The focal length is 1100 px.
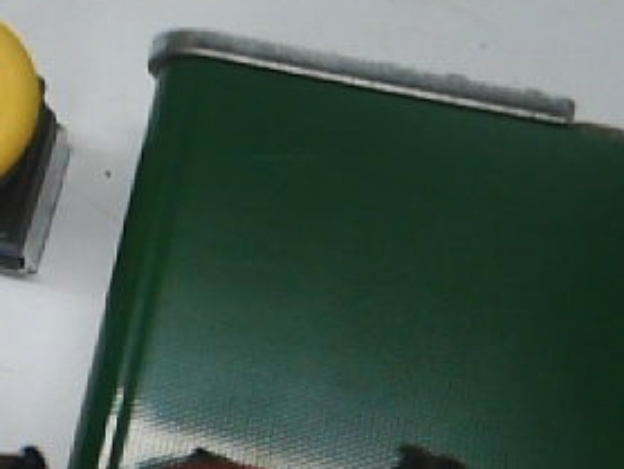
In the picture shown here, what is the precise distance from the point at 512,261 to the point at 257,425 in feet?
0.185

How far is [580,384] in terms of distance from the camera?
0.203m

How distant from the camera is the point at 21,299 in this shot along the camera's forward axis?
0.265 metres

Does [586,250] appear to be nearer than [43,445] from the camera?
Yes

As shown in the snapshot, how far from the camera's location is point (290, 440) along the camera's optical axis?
0.195 metres

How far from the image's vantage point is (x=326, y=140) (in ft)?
0.686

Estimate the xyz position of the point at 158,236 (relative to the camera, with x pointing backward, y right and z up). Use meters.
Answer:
(-0.202, -0.028, 0.000)

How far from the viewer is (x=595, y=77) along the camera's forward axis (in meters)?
0.294

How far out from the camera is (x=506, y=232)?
8.21 inches

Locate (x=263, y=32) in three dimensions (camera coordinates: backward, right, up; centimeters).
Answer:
(-28.9, -1.3, 5.2)

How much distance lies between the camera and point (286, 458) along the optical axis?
0.636 ft

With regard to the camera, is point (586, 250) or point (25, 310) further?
point (25, 310)

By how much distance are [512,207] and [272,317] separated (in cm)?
5.0

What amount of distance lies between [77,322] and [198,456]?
0.276ft

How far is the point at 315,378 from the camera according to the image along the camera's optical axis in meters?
0.198

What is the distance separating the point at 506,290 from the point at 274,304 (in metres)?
0.043

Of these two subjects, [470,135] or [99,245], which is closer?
[470,135]

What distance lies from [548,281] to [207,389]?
66mm

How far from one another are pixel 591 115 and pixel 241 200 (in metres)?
0.124

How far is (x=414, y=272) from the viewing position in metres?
0.205

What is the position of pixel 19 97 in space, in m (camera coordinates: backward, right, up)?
(-0.199, -0.054, 0.025)
